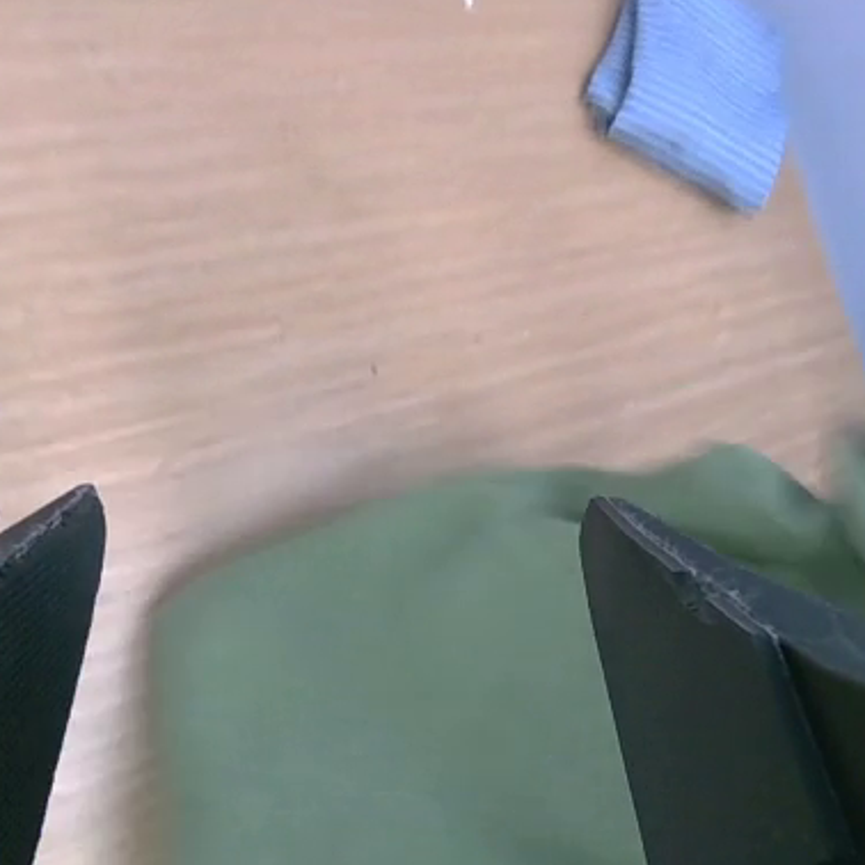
Tell me the distance from the camera to the green cloth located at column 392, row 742. Answer: From the look of it, the green cloth is 463 millimeters from the camera.
Does reaching the green cloth mean moving the hand left or right? Answer: Horizontally, the green cloth is offset from the gripper to the right.
